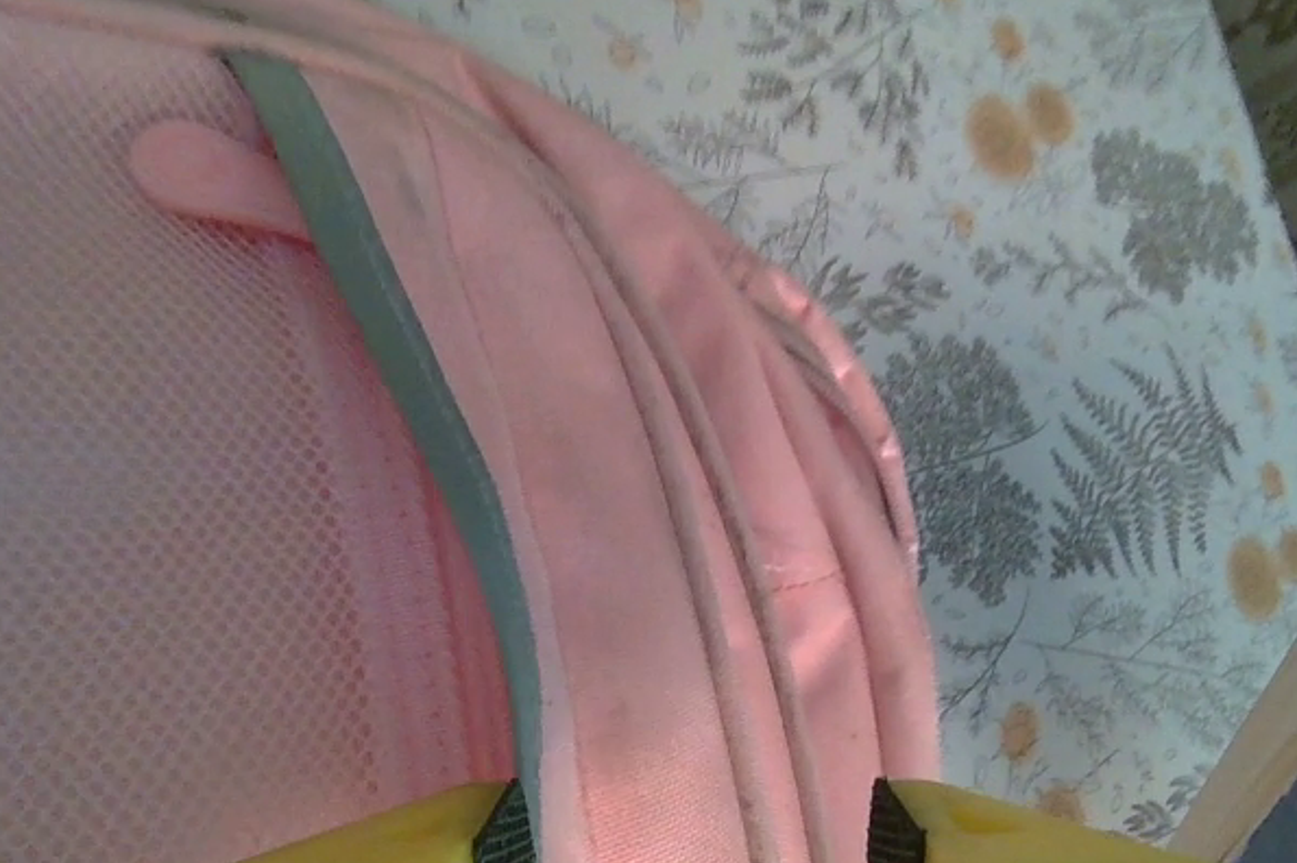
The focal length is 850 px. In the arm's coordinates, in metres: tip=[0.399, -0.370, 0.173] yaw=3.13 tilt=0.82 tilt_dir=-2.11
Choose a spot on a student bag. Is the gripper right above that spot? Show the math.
Student bag: pixel (199, 528)
Spot straight below the gripper: (597, 796)
Gap right in the picture ≈ -0.053 m
Gap up in the picture ≈ 0.035 m
Picture right, in the arm's axes = (cos(yaw), sin(yaw)) = (cos(3.13), sin(3.13)) = (-1.000, 0.012)
Picture up, in the arm's axes = (-sin(yaw), cos(yaw)) = (-0.012, -1.000)
Move = gap right × picture right + gap up × picture up = -0.053 × (-1.000, 0.012) + 0.035 × (-0.012, -1.000) = (0.053, -0.036) m
Target = tip + move = (0.399, -0.370) + (0.053, -0.036) = (0.452, -0.406) m
Distance to move = √(0.053² + (-0.036)²) = 0.064 m
Lined up (within 0.02 m)? 0.064 ≥ 0.02, so no
